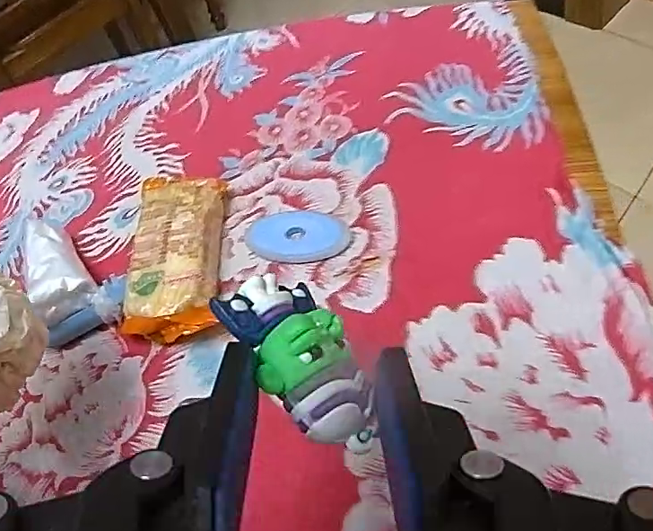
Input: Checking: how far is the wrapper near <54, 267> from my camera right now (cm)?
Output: 25 cm
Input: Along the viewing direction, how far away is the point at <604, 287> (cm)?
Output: 21 cm
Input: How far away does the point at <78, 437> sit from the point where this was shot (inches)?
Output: 9 in
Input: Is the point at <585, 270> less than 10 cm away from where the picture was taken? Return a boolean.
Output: false
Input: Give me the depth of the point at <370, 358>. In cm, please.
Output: 22 cm
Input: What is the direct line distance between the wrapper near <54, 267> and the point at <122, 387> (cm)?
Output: 7 cm
